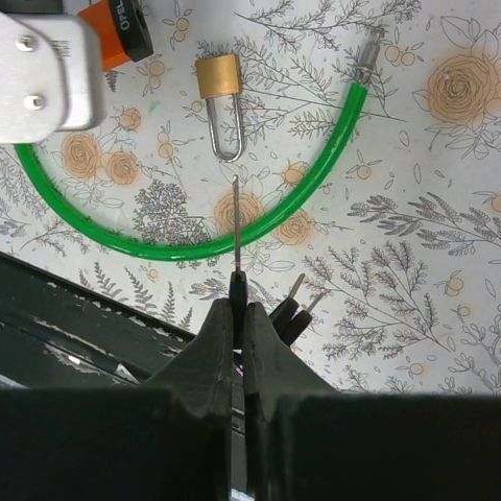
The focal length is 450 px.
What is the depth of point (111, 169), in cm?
37.2
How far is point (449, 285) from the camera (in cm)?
31.1
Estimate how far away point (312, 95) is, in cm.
31.0
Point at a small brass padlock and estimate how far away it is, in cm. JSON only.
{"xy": [218, 78], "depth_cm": 31.5}
